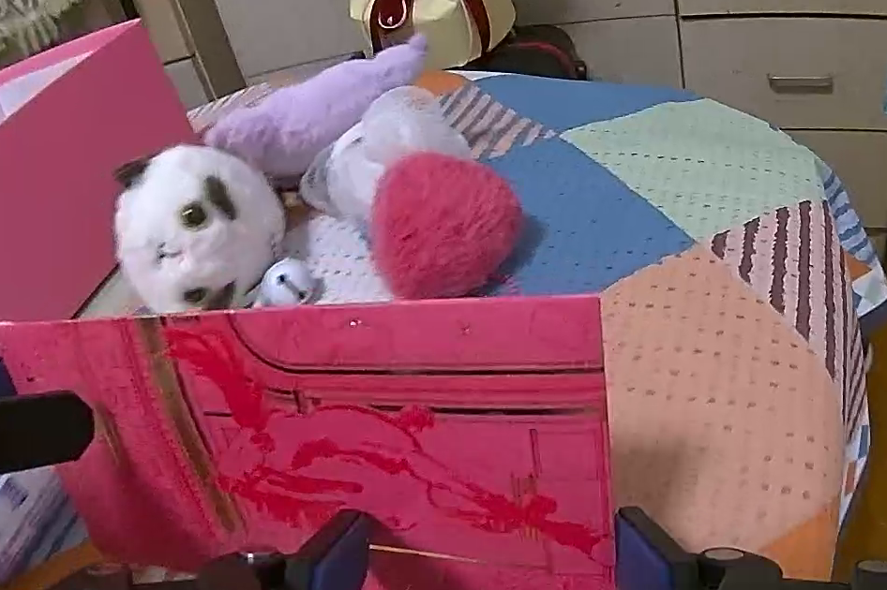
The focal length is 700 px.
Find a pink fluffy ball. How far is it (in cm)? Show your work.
Pixel: (444, 218)
Edges: (370, 225), (521, 225)
Apparent span = 521 - 370 = 151 px
Physical span: about 5.9 cm
Depth = focal length * physical span / apparent span = 700 * 5.9 / 151 = 27.4 cm
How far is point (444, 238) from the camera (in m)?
0.25
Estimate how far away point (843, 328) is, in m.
0.25
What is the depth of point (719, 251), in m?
0.27
